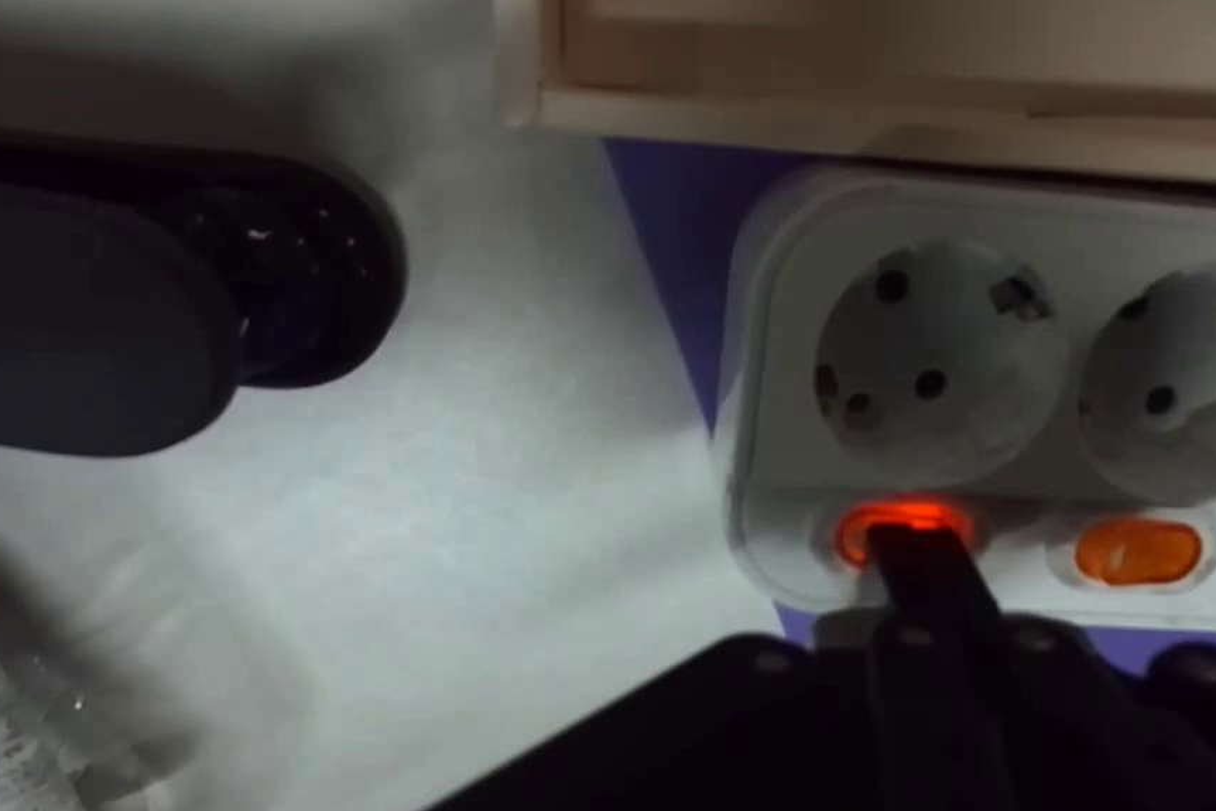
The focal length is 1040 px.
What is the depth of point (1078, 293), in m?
0.16
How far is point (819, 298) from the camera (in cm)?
15.6
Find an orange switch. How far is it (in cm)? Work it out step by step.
Pixel: (1137, 553)
Opposite edges: (1076, 551), (1201, 551)
Apparent size = 1201 − 1076 = 125 px
Actual size ≈ 2.2 cm
Depth = focal length × actual size / apparent size = 1040 × 2.2 / 125 = 18.3 cm
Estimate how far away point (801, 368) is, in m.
0.16
